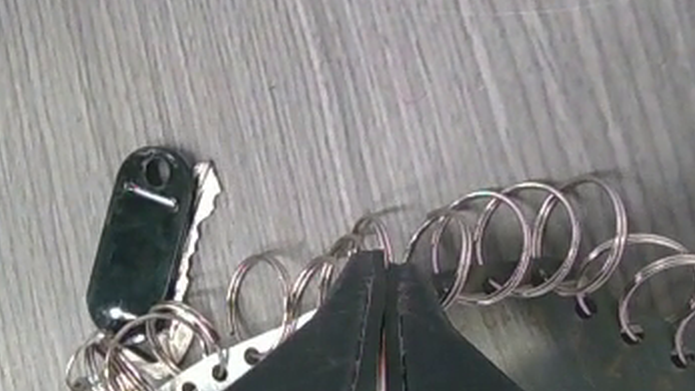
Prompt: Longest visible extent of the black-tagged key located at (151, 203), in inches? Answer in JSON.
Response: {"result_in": 1.7}

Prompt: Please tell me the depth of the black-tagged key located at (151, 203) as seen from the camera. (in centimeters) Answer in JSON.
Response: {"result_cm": 18.5}

